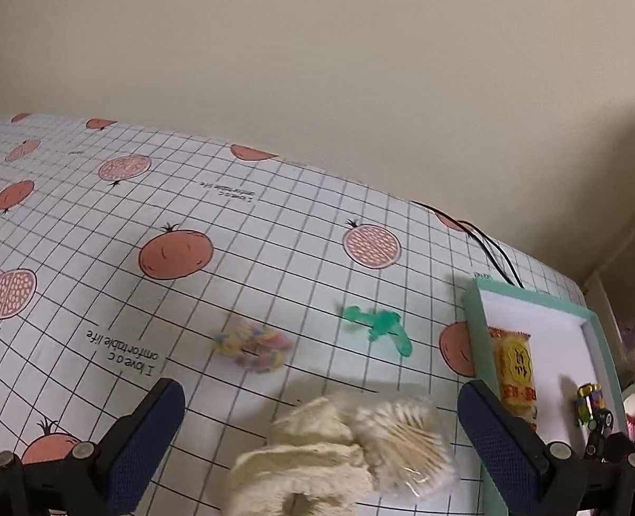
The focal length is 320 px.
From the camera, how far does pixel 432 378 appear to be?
0.818 feet

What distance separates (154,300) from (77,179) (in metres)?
0.238

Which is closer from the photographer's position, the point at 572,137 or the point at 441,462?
the point at 441,462

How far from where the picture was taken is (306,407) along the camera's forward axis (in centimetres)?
18.8

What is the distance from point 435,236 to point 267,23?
372 millimetres

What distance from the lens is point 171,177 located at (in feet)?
1.167

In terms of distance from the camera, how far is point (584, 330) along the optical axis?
32.8cm

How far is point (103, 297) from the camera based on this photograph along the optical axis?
23.1cm

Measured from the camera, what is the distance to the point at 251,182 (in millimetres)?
376

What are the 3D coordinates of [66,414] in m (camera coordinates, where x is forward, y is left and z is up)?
(0.159, 0.181, -0.106)

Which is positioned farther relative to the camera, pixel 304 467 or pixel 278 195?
pixel 278 195

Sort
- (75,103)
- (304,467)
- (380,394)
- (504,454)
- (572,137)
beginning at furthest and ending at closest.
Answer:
1. (75,103)
2. (572,137)
3. (380,394)
4. (304,467)
5. (504,454)

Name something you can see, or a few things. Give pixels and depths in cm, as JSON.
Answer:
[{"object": "green toy", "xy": [376, 325], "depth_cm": 26.3}]

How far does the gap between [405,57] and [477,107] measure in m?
0.119

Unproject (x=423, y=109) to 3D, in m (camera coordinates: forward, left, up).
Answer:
(0.402, -0.145, 0.210)

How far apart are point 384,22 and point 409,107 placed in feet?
0.418

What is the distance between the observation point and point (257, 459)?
0.152 m

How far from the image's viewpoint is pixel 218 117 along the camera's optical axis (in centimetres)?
47.1
